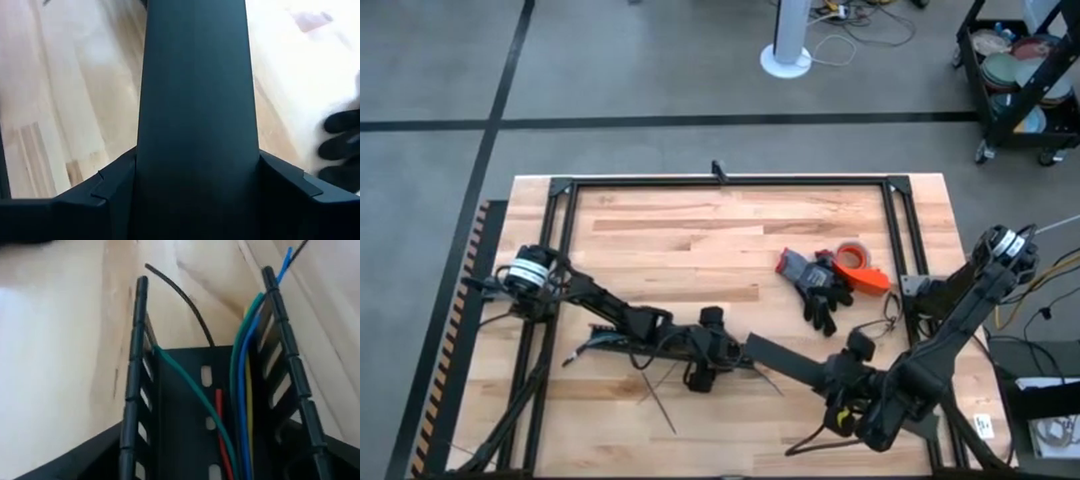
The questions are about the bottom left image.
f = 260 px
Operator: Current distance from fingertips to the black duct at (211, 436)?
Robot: 0.004 m
